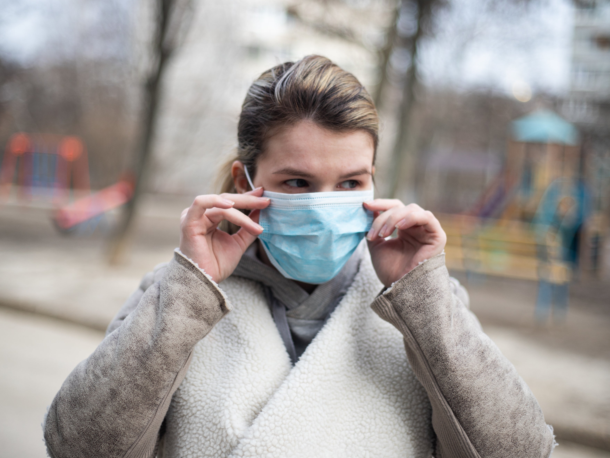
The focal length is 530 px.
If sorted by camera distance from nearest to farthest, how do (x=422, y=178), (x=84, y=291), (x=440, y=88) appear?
(x=84, y=291) → (x=440, y=88) → (x=422, y=178)

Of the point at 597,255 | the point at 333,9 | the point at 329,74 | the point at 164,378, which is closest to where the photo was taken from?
the point at 164,378

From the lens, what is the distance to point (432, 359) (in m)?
1.27

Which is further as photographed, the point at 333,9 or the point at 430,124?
the point at 430,124

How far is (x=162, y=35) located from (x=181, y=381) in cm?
769

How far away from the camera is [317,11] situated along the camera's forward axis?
9.30 metres

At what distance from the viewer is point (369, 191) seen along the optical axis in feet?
5.04

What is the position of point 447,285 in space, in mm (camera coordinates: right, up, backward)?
(356, -140, -1318)

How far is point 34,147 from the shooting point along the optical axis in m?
16.0

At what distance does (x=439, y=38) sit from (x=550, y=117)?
16.5 feet

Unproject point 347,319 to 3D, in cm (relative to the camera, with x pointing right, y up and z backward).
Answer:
(12, -25, -147)

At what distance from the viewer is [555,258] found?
8.81 meters

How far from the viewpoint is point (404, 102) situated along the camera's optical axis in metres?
7.40

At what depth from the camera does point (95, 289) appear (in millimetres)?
7042

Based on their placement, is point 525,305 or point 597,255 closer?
point 525,305

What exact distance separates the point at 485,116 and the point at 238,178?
2303cm

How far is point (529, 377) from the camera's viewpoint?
15.2 feet

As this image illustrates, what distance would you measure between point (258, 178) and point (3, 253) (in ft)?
29.4

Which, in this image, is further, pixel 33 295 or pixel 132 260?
pixel 132 260

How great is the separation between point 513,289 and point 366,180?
334 inches

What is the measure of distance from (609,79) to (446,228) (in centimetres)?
3295

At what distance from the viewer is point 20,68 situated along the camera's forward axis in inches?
707

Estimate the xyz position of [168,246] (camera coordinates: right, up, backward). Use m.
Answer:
(-2.87, -0.36, -11.05)
